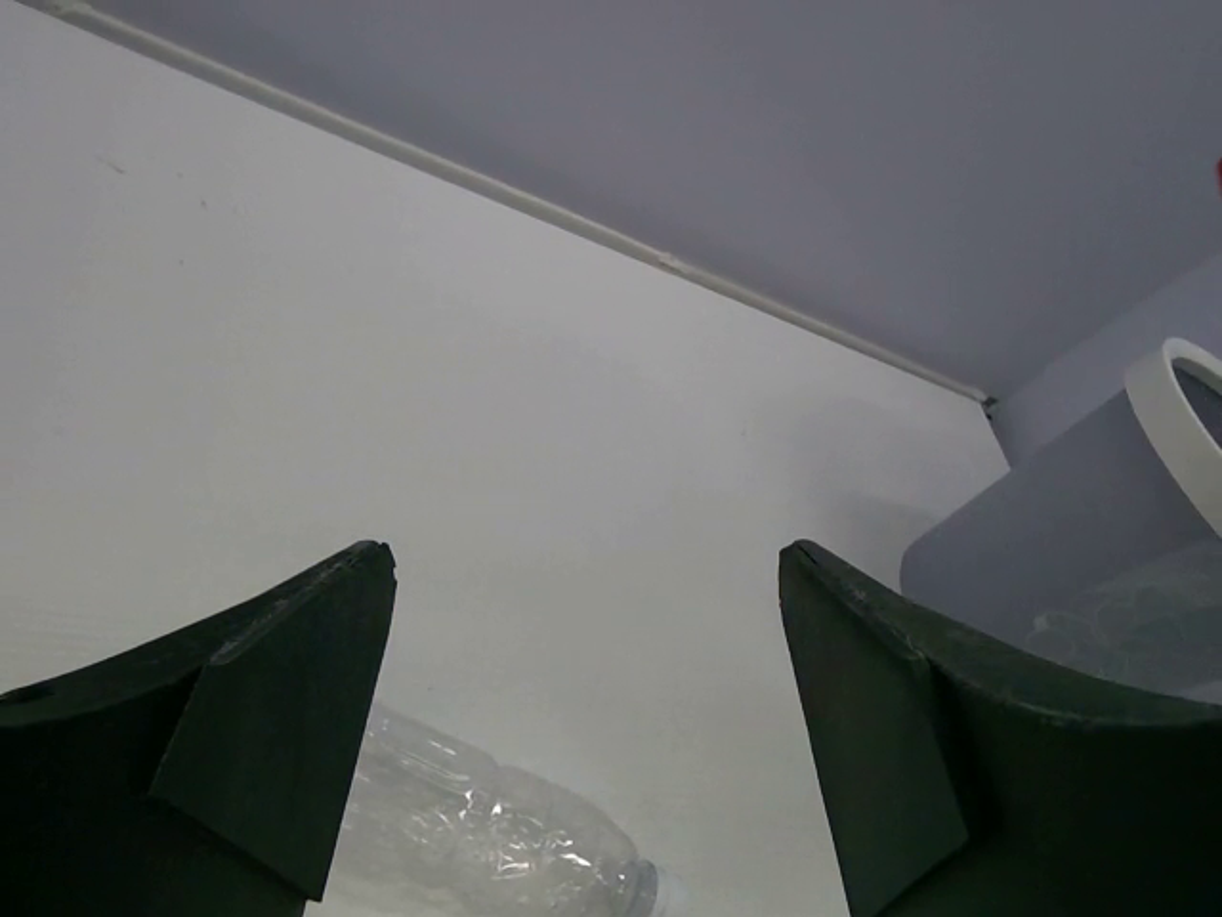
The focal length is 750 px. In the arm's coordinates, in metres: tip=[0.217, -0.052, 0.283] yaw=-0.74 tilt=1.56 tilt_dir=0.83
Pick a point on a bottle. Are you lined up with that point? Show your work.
Bottle: at (455, 831)
Where the gripper would land if lowered vertically: (306, 834)
Error right in the picture ~ 0.070 m
Error up in the picture ~ 0.010 m
Picture right, in the arm's axes = (cos(yaw), sin(yaw)) = (cos(-0.74), sin(-0.74)) = (0.738, -0.674)
Picture up, in the arm's axes = (-sin(yaw), cos(yaw)) = (0.674, 0.738)
Move = error right * picture right + error up * picture up = 0.070 * (0.738, -0.674) + 0.010 * (0.674, 0.738) = (0.058, -0.040) m
Goal = tip + move = (0.217, -0.052) + (0.058, -0.040) = (0.275, -0.092) m
Distance to move = sqrt(0.058**2 + (-0.040)**2) = 0.070 m
Lined up (within 0.02 m)? 0.070 >= 0.02, so no
